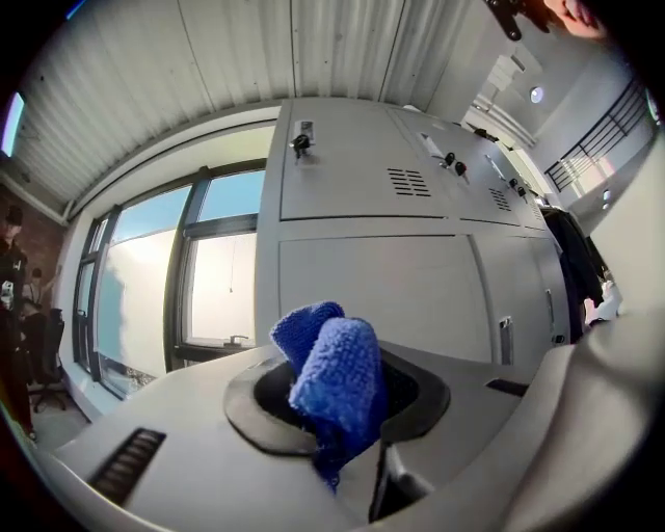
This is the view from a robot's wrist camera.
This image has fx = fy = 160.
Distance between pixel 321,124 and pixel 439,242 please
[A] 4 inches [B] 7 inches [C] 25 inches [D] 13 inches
[D] 13 inches
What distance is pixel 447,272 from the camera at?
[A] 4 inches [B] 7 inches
[B] 7 inches
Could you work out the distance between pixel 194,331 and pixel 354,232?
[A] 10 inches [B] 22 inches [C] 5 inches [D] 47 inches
[D] 47 inches
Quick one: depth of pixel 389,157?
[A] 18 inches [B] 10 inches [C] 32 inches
[B] 10 inches
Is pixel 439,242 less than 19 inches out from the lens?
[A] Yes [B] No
[A] Yes
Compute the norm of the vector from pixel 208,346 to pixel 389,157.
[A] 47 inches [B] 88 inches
[A] 47 inches
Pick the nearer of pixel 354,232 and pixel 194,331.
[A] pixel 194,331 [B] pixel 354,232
[B] pixel 354,232
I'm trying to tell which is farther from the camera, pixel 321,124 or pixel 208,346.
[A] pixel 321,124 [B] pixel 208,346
[B] pixel 208,346
